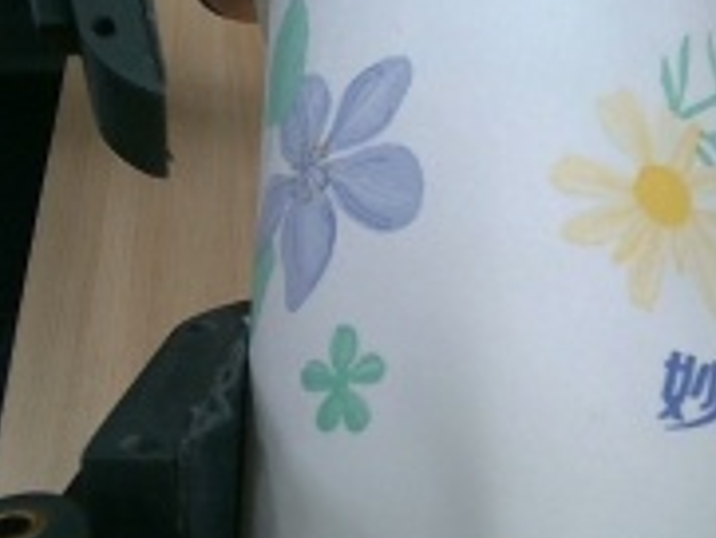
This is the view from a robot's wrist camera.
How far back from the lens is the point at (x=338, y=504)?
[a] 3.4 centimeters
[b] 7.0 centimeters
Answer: [b] 7.0 centimeters
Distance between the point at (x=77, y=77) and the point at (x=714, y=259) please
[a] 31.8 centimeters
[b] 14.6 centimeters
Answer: [a] 31.8 centimeters
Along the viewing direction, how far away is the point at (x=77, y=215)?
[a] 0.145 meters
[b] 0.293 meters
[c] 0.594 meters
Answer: [b] 0.293 meters
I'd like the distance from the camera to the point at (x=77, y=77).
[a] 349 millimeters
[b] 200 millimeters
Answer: [a] 349 millimeters
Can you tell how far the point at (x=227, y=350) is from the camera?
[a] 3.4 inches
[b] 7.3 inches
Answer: [a] 3.4 inches
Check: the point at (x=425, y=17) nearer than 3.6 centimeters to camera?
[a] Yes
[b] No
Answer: [b] No
